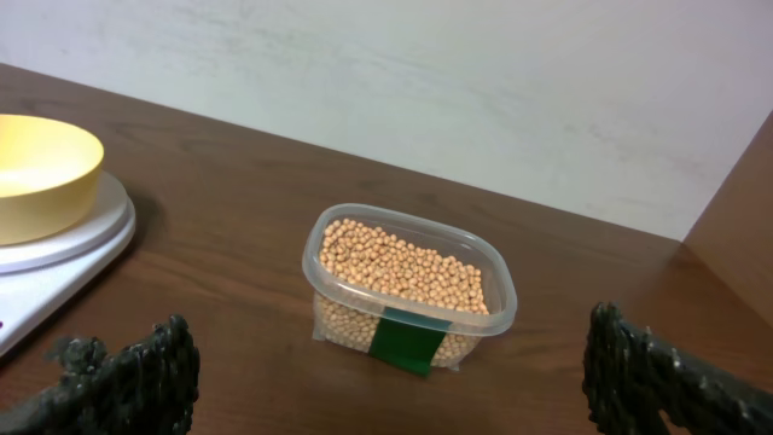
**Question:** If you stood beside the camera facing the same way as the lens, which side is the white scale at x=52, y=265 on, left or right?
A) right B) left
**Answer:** B

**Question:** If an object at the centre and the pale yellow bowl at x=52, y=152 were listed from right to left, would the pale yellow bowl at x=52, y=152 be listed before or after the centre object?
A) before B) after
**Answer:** B

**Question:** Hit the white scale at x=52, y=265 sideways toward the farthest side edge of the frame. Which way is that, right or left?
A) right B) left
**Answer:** A

